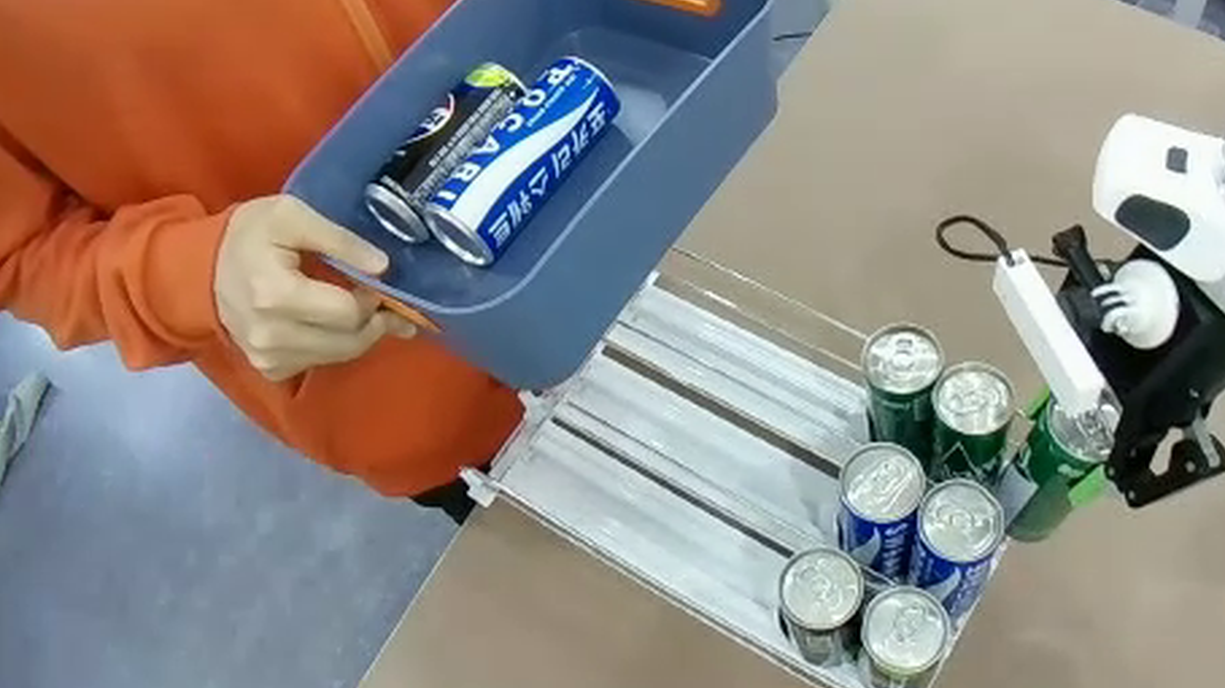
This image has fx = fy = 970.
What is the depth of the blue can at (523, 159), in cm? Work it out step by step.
True size ~ 5.0 cm
Endpoints: (492, 132), (556, 187)
Size in pixels = sqrt((556 - 492)**2 + (187 - 132)**2) = 84 px
Distance = focal length * true size / size in pixels = 970 * 5.0 / 84 = 57.7 cm
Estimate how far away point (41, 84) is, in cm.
42.9
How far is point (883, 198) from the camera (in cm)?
83.6
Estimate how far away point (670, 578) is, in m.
0.702
